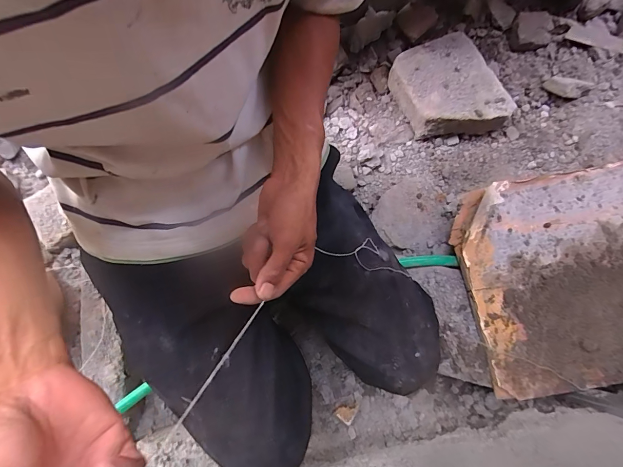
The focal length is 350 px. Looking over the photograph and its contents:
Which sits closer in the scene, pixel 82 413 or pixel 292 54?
pixel 82 413

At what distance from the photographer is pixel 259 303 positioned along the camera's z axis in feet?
1.120

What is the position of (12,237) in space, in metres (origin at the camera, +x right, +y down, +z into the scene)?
(-0.271, 0.003, 0.315)

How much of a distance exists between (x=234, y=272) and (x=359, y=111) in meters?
0.590

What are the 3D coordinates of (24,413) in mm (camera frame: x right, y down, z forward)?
(-183, 115, 222)

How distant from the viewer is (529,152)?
0.795 metres

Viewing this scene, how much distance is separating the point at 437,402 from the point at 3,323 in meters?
0.659

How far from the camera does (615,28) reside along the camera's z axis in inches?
33.86

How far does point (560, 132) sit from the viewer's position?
0.805m

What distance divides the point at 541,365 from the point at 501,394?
84 mm

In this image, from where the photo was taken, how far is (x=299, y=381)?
495 millimetres

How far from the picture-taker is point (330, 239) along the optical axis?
0.468 m

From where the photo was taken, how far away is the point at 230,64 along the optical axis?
1.041 feet

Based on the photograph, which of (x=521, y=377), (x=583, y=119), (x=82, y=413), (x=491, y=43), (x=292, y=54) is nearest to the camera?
(x=82, y=413)

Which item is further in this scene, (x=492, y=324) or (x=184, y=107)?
(x=492, y=324)

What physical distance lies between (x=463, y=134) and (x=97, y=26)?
78.0cm

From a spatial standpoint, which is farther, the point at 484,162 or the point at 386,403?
the point at 484,162

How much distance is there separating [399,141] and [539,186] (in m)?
0.308

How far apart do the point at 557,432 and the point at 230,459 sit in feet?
1.483

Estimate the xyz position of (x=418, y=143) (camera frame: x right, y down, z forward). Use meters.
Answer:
(0.254, -0.214, 0.827)

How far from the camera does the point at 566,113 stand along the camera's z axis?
81.1 cm

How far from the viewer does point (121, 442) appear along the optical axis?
0.248 m

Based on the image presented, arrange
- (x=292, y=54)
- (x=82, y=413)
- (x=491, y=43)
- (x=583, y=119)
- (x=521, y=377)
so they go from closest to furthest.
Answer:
(x=82, y=413), (x=292, y=54), (x=521, y=377), (x=583, y=119), (x=491, y=43)
